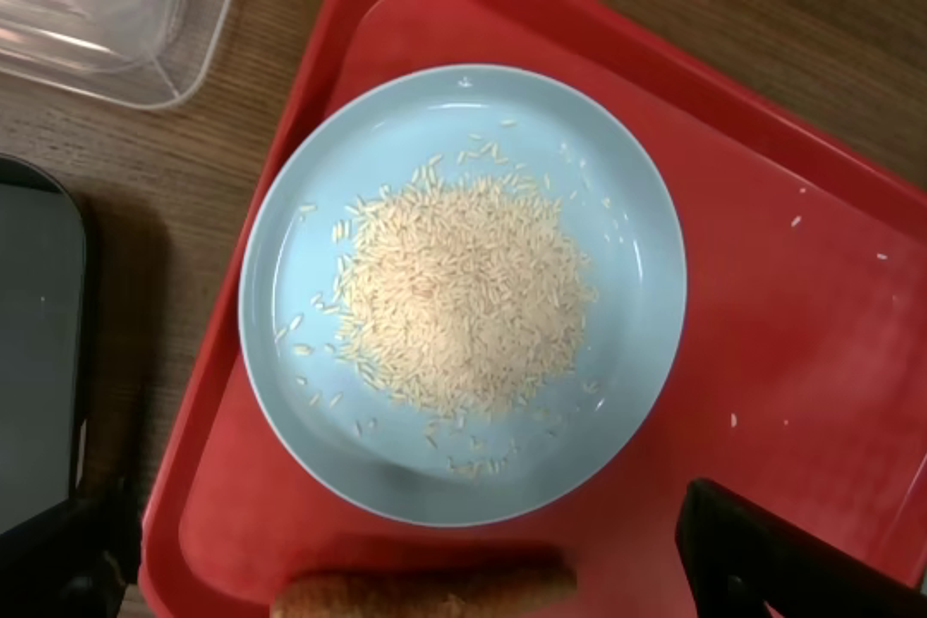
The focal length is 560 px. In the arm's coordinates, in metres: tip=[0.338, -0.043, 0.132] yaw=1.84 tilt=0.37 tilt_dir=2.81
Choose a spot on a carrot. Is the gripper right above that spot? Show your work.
Carrot: pixel (502, 591)
Spot straight below the gripper: (338, 342)
Gap right in the picture ≈ 0.072 m
Gap up in the picture ≈ -0.117 m
Picture right, in the arm's axes = (cos(yaw), sin(yaw)) = (cos(1.84), sin(1.84)) = (-0.266, 0.964)
Picture up, in the arm's axes = (-sin(yaw), cos(yaw)) = (-0.964, -0.266)
Move = gap right · picture right + gap up · picture up = 0.072 · (-0.266, 0.964) + (-0.117) · (-0.964, -0.266) = (0.094, 0.101) m
New position = tip + move = (0.338, -0.043) + (0.094, 0.101) = (0.432, 0.058) m
Length of the move = √(0.094² + 0.101²) = 0.138 m
Lined up (within 0.02 m)? 0.138 ≥ 0.02, so no
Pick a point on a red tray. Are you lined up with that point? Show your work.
Red tray: pixel (821, 345)
Spot straight below the gripper: (338, 342)
Gap right in the picture ≈ 0.248 m
Gap up in the picture ≈ -0.011 m
Picture right, in the arm's axes = (cos(yaw), sin(yaw)) = (cos(1.84), sin(1.84)) = (-0.266, 0.964)
Picture up, in the arm's axes = (-sin(yaw), cos(yaw)) = (-0.964, -0.266)
Move = gap right · picture right + gap up · picture up = 0.248 · (-0.266, 0.964) + (-0.011) · (-0.964, -0.266) = (-0.055, 0.242) m
New position = tip + move = (0.338, -0.043) + (-0.055, 0.242) = (0.283, 0.199) m
Length of the move = √((-0.055)² + 0.242²) = 0.248 m
Lined up (within 0.02 m)? 0.248 ≥ 0.02, so no
